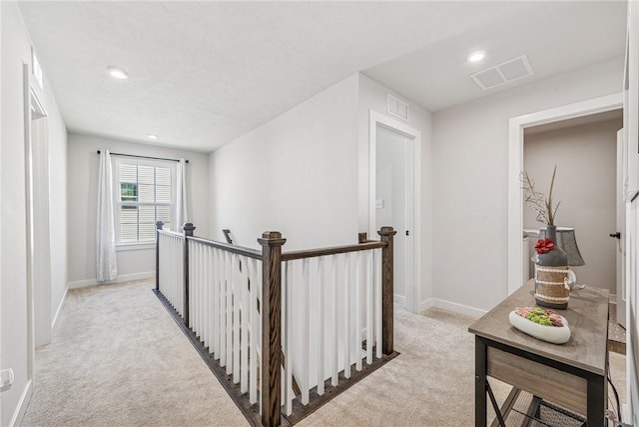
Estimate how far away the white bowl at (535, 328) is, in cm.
100.9
